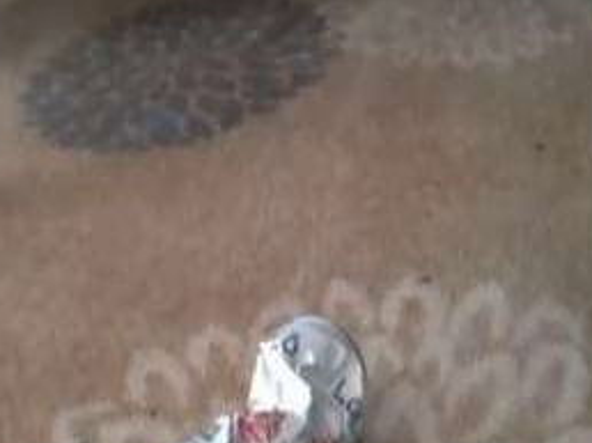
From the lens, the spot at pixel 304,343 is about 39 centimetres away.
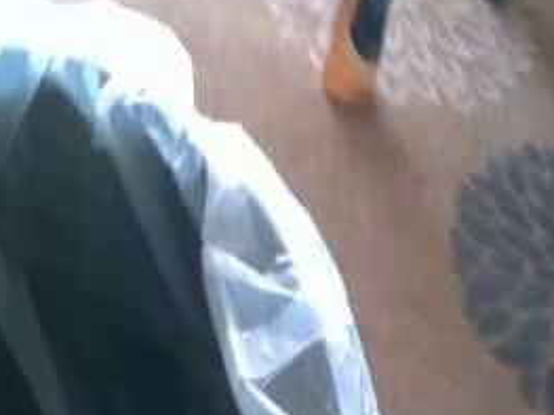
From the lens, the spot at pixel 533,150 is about 84 centimetres away.
